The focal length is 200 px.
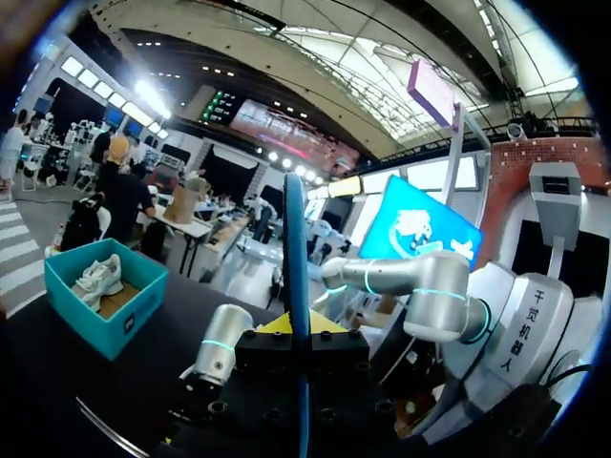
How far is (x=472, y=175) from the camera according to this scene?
78.55 inches

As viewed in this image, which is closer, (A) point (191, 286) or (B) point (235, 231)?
(A) point (191, 286)

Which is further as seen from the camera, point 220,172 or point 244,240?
point 220,172

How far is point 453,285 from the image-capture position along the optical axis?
282 millimetres

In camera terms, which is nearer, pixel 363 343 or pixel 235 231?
pixel 363 343

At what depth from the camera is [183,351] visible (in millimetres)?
442

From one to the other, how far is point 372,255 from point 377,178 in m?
3.998

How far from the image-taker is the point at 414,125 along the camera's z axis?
4486 millimetres

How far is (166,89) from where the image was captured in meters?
4.447

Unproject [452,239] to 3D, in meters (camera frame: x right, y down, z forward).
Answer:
(1.153, 0.040, 1.265)

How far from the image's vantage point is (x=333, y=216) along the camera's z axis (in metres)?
6.015

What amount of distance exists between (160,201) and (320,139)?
17.852ft

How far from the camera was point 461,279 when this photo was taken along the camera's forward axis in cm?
28.0

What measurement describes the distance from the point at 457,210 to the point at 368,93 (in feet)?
14.626

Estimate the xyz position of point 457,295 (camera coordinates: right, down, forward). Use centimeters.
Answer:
(28.0, 11.2, 27.6)

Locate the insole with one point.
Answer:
(295, 259)

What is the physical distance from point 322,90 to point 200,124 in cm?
423.4

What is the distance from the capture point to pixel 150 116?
174.90 inches
